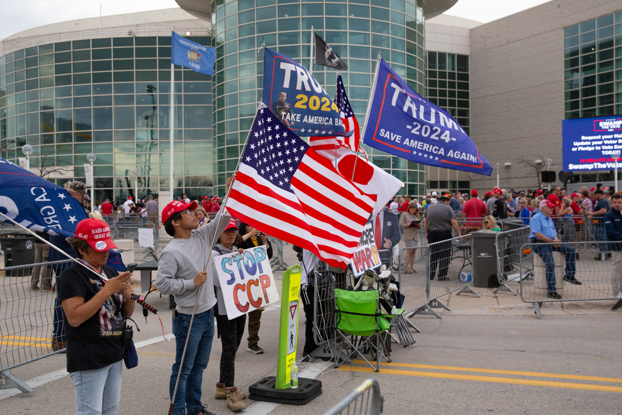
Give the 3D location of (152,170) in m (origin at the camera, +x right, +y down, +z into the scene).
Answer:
(-12.94, -3.03, 40.59)

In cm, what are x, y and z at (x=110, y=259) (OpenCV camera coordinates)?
(-203, 52, 503)

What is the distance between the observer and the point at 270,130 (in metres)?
4.92

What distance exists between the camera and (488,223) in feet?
37.9

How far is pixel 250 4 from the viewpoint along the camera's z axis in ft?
103

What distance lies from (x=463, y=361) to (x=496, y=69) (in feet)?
162

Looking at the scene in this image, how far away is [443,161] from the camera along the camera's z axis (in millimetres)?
7449

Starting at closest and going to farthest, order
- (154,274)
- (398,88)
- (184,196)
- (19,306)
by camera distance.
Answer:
(19,306), (398,88), (154,274), (184,196)

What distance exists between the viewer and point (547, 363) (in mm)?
5988

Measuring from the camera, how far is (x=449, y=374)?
5664 millimetres

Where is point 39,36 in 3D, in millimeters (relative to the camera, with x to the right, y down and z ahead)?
(-29751, -18747, 54344)

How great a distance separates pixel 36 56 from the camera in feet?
134

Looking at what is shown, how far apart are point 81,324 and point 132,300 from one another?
15.0 inches

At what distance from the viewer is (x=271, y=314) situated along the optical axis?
9.22m

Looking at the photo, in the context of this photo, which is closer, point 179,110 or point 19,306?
point 19,306

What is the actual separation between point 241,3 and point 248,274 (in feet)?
99.0

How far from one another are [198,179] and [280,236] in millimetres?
36355

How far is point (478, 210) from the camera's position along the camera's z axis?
14.9 m

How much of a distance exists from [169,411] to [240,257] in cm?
163

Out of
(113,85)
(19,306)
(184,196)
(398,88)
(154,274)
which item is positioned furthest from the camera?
(113,85)

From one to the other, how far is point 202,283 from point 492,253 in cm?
837

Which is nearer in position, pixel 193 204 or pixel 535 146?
pixel 193 204
